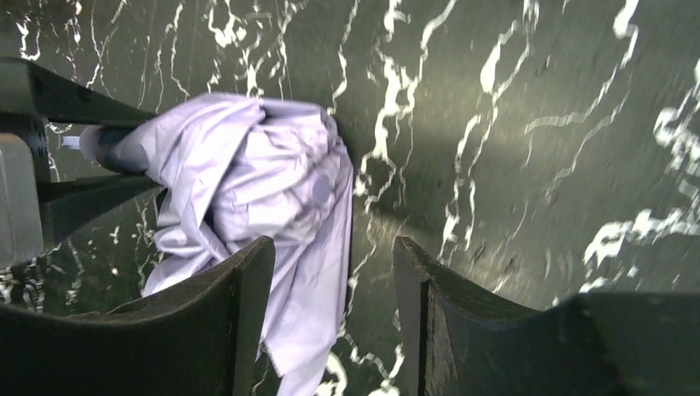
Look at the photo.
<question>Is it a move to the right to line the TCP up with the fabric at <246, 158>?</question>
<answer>No</answer>
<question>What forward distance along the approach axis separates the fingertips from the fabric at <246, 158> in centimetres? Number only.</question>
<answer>5.6</answer>
